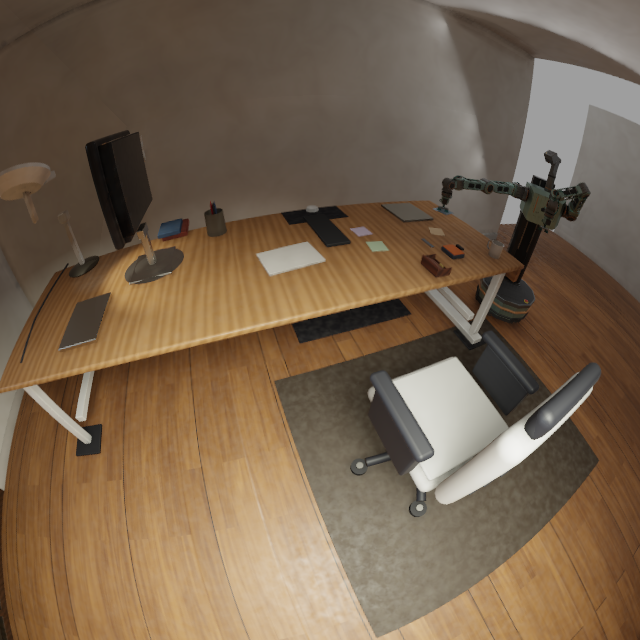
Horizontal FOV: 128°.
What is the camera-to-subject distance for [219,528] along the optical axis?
3.585ft

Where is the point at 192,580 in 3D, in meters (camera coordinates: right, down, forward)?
(-0.610, 1.245, 0.864)

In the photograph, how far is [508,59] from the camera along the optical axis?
169.9cm

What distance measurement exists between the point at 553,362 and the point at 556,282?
1612 mm

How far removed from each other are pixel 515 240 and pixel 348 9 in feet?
7.693

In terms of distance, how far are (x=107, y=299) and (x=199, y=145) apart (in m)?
1.316

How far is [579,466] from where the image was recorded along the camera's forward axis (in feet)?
3.836

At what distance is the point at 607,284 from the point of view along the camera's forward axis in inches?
113.06

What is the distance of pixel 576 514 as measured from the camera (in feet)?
3.113

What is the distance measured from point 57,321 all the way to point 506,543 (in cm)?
267.4

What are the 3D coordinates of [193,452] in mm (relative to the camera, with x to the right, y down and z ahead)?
(-715, 749, 1390)

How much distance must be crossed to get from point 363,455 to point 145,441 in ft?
4.230

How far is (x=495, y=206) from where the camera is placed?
10.230 feet

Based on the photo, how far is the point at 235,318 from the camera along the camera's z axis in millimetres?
1118

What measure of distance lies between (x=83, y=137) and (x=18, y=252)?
1226 millimetres

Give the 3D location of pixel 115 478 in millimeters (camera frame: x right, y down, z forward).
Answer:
(-1197, 928, 1191)

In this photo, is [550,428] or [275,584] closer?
[550,428]

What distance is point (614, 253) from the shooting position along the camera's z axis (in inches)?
115.24

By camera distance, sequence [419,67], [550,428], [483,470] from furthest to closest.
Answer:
[419,67], [483,470], [550,428]

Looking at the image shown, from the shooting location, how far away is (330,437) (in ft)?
4.900

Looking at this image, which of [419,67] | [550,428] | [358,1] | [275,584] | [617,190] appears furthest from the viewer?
[617,190]

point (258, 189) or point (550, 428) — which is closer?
point (550, 428)

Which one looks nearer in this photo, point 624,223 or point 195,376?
point 195,376
